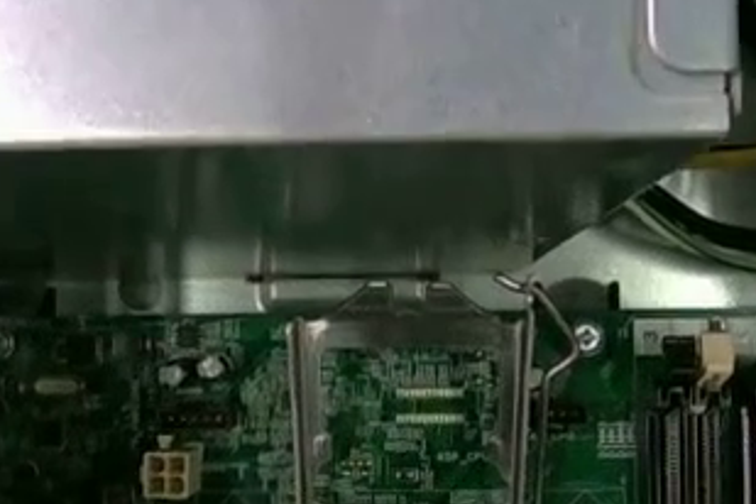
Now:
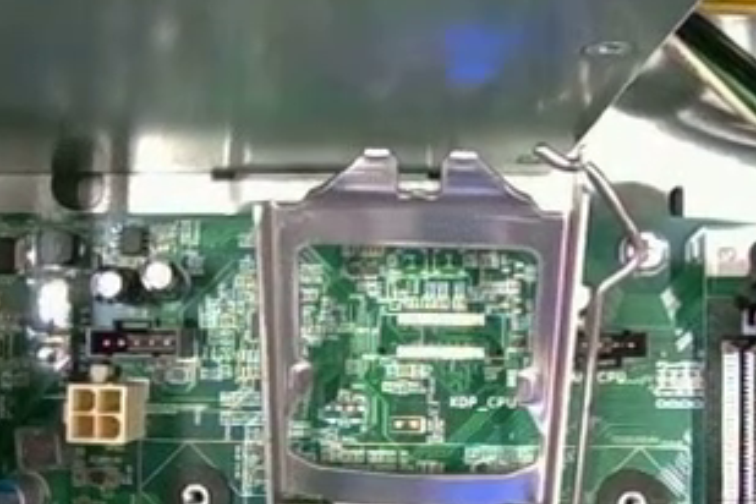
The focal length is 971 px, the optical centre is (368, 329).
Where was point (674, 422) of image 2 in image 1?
[612, 469]
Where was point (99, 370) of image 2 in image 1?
[164, 438]
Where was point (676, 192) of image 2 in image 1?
[613, 285]
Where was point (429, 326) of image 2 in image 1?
[420, 398]
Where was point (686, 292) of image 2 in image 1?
[618, 368]
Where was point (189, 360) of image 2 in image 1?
[234, 429]
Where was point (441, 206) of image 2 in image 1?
[426, 320]
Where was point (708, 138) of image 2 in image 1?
[637, 241]
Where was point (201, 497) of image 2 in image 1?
out of view
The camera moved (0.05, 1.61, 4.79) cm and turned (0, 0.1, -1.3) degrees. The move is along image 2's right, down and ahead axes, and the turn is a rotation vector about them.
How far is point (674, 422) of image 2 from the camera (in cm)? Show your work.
Match in image 1: (612, 469)
Lens distortion: small
With the camera's turn undone = (612, 469) rotated by (0, -0.1, 1.3) degrees = (607, 474)
Disparity in x = 607 - 674 = -67 px
Pixels from centre = 607 - 368 = 239 px
Depth = (focal length × move right - pixels from centre × move ahead) / disparity = (971 × 0.05 - 239 × 4.79) / (-67) = (48.55 - 1144.81) / (-67) = -1096.26 / (-67) = 16.4 cm
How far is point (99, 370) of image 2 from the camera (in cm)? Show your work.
Match in image 1: (164, 438)
Lens distortion: small
With the camera's turn undone = (164, 438) rotated by (0, -0.1, 1.3) degrees = (160, 433)
Disparity in y = 433 - 370 = 63 px
Pixels from centre = 433 - 329 = 104 px
Depth = (focal length × move down - pixels from centre × move ahead) / disparity = (971 × 1.61 - 104 × 4.79) / 63 = (1563.31 - 498.16) / 63 = 1065.15 / 63 = 16.9 cm
